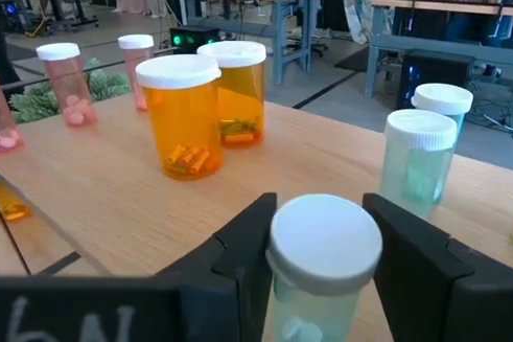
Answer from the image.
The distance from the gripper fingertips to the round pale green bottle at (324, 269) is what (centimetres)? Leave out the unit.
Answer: 3.4
